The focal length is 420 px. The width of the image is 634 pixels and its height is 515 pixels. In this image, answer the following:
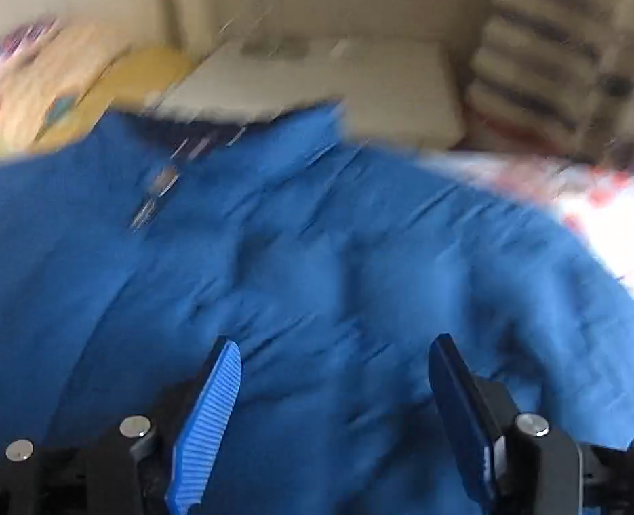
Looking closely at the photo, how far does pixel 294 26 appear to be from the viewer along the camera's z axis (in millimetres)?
860

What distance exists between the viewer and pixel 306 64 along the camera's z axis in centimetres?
75.1

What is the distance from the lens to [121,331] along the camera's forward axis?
0.457 ft

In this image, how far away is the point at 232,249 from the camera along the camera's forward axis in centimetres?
18.4

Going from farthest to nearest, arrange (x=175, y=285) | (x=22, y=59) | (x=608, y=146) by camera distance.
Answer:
(x=22, y=59) → (x=608, y=146) → (x=175, y=285)

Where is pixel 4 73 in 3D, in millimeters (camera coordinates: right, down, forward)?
(-699, -394, 664)

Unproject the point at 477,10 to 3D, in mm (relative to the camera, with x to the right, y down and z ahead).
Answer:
(348, -544, 756)

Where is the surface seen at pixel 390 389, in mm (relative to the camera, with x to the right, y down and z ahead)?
(24, 44, 133)

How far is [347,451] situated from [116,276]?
0.12 metres

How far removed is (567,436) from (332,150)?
21.5 centimetres

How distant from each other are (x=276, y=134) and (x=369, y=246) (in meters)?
0.10

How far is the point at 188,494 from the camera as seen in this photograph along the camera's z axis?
0.243ft

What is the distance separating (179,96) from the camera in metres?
0.70

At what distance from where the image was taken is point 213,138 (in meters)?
0.26

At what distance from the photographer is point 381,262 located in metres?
0.17

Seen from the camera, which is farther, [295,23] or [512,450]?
[295,23]

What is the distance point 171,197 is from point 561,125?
584 millimetres

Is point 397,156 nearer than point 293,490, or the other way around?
point 293,490

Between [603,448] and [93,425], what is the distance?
143mm

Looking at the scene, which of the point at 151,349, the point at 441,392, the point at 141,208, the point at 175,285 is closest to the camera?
the point at 441,392

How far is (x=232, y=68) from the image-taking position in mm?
768

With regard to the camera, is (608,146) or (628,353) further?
(608,146)

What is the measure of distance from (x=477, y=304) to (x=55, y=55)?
99.4 cm
